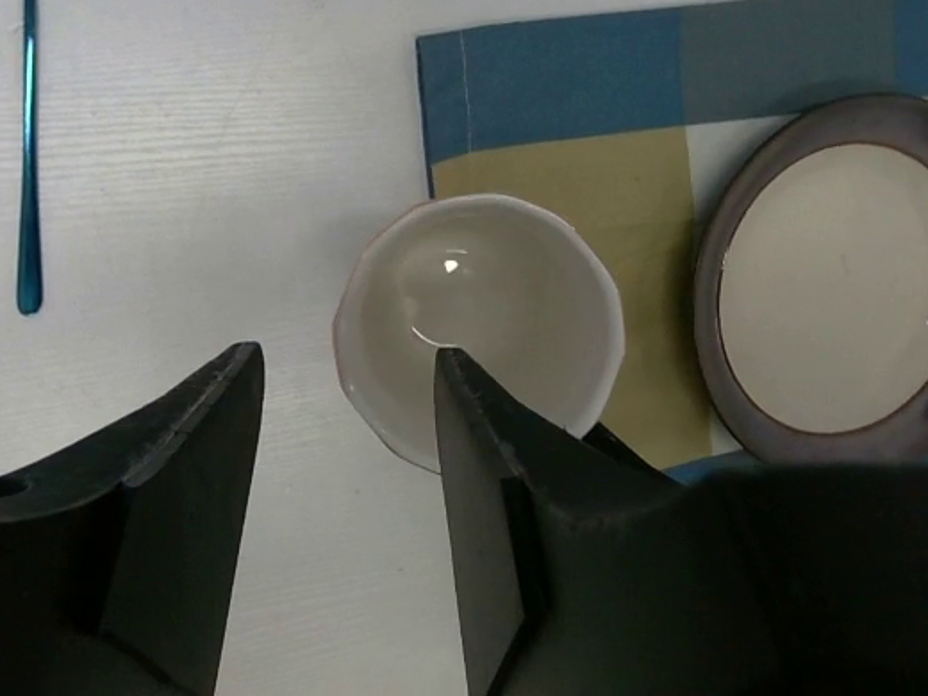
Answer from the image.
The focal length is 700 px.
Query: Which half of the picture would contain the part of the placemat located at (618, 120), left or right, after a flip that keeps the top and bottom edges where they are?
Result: left
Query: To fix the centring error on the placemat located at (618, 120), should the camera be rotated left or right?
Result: right
